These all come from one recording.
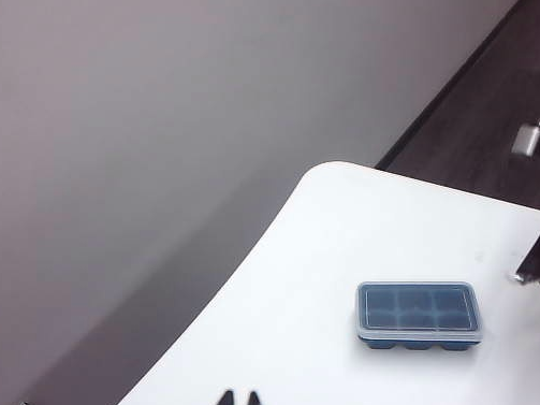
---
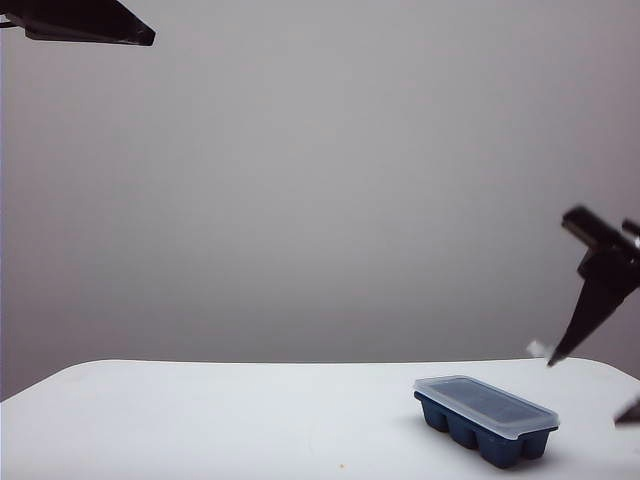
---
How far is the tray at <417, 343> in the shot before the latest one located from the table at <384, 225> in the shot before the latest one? 19.0 cm.
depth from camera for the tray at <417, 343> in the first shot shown 44.6 cm.
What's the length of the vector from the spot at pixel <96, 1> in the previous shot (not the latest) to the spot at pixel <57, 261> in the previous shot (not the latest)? 39.4 cm.
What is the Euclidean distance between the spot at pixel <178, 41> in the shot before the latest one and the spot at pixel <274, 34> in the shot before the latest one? 27.1 cm.
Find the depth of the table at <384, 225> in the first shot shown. 60.6 cm.
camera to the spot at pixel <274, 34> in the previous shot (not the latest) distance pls 104.8 cm.
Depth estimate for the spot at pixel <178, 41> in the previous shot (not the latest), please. 84.9 cm.
